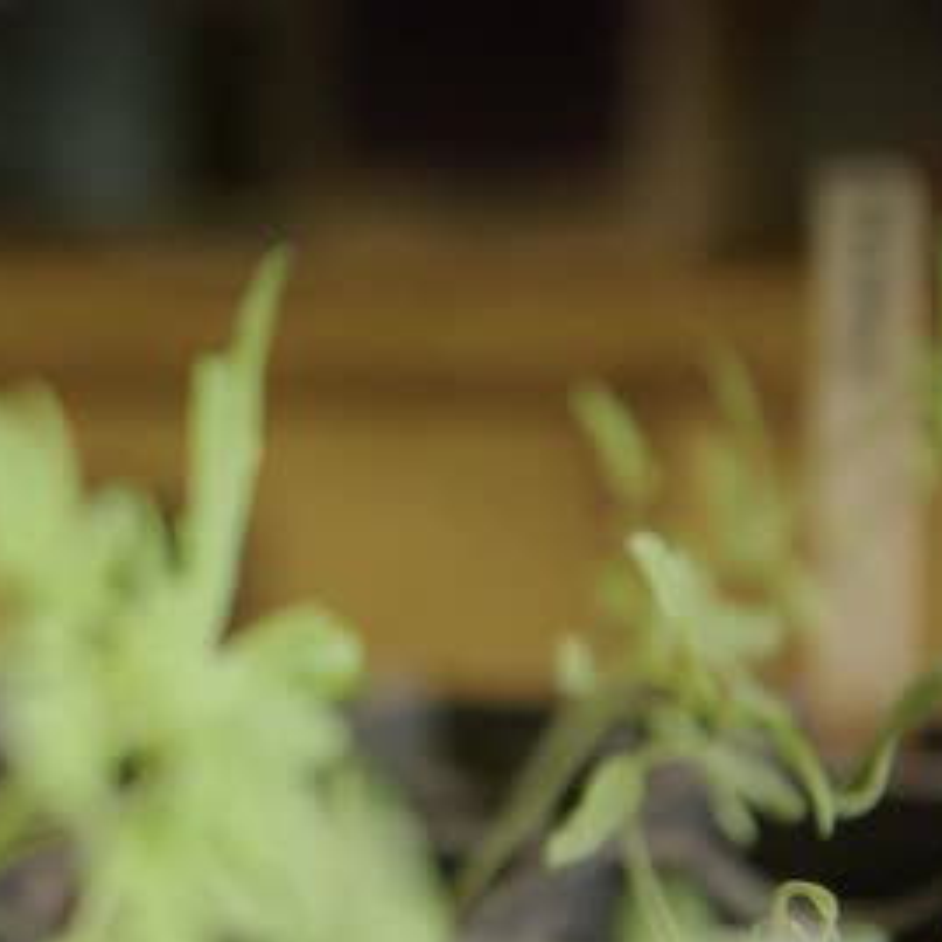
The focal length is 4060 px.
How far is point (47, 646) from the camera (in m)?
0.36
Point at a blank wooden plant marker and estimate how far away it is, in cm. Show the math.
Pixel: (863, 442)
Edge pixels: (856, 744), (870, 162)
Apparent size = √((870 − 856)² + (744 − 162)²) = 582 px
Actual size ≈ 10.0 cm
Distance = focal length × actual size / apparent size = 4060 × 10.0 / 582 = 69.8 cm
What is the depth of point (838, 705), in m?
0.74
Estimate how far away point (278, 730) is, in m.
0.36
